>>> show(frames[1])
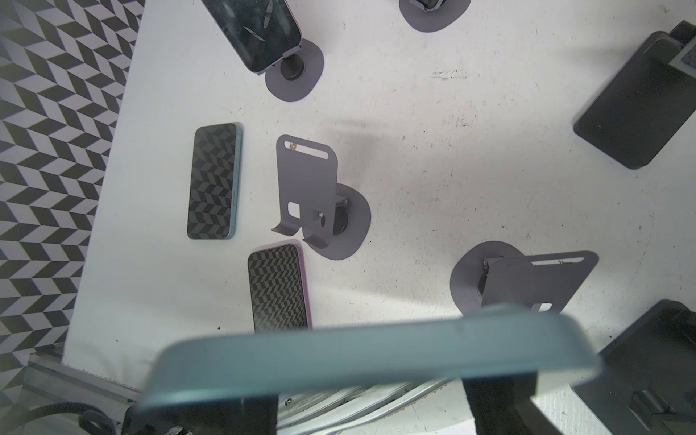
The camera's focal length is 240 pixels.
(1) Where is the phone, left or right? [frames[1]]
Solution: left
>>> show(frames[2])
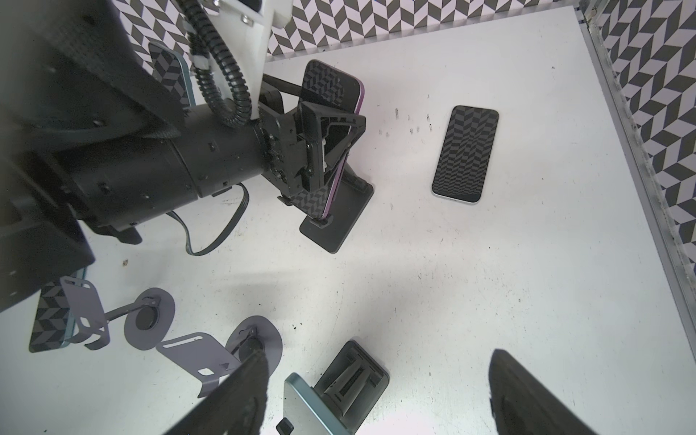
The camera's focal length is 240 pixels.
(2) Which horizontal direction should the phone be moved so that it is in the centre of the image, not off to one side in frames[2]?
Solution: left
